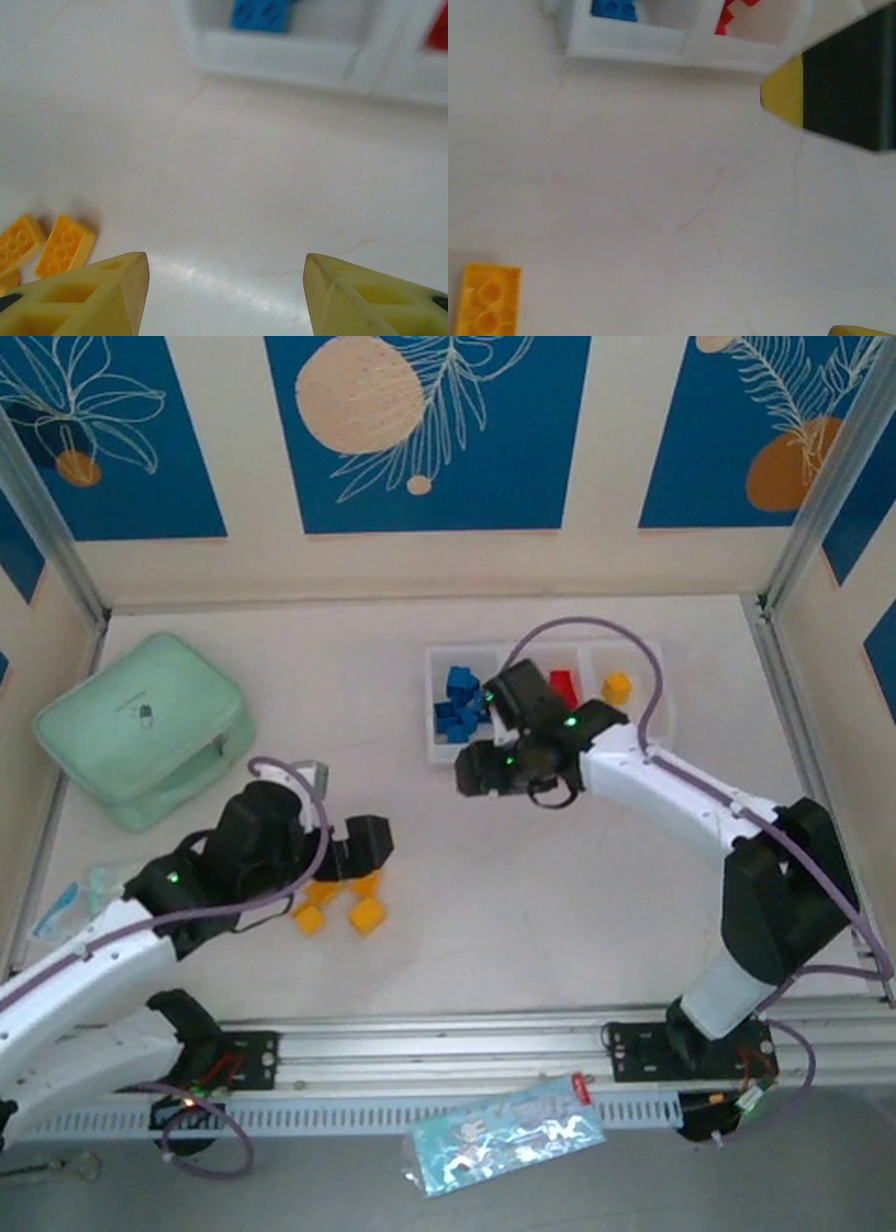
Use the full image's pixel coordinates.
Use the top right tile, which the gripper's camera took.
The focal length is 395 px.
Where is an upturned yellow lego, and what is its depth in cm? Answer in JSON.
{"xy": [487, 324], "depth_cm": 21.4}
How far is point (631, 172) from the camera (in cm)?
31.5
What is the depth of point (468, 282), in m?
0.215
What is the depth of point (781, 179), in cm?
40.7
